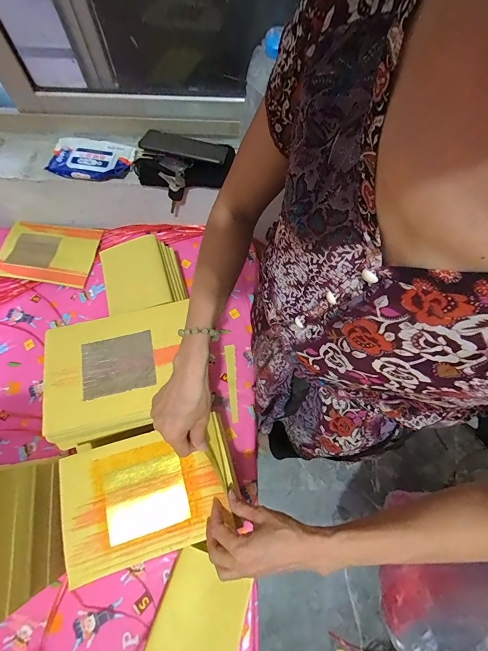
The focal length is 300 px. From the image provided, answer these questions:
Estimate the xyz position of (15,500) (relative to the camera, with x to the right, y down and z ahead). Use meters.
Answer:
(-0.292, 0.224, 0.387)

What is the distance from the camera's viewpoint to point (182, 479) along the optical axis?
44.5 cm

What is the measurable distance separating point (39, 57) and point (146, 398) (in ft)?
2.641

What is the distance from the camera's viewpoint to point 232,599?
0.451 m

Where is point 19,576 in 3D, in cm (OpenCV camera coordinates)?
(-27.5, 30.7, 37.2)

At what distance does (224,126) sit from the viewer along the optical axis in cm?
60.9

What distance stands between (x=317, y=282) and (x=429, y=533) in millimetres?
279

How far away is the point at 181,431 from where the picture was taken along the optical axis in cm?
37.2

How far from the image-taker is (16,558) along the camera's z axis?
375 mm

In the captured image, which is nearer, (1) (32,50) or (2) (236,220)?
(2) (236,220)

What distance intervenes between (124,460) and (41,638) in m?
0.298

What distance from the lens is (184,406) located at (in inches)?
14.47

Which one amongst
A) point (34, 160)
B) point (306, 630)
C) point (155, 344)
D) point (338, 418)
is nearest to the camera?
point (338, 418)

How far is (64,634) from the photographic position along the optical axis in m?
0.459

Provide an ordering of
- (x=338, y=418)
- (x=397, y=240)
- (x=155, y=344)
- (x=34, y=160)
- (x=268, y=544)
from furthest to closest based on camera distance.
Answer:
(x=34, y=160) → (x=155, y=344) → (x=338, y=418) → (x=268, y=544) → (x=397, y=240)

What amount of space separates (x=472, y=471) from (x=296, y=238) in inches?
54.91

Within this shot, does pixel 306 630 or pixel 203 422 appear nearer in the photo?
pixel 203 422

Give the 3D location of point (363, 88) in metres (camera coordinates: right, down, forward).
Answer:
(0.076, -0.149, 0.191)

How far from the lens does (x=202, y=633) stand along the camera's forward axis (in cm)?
42.3

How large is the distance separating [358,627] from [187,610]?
989 mm

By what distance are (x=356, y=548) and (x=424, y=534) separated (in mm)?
71

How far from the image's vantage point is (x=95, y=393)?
44.6 cm

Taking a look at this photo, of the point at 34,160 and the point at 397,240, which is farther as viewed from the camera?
the point at 34,160
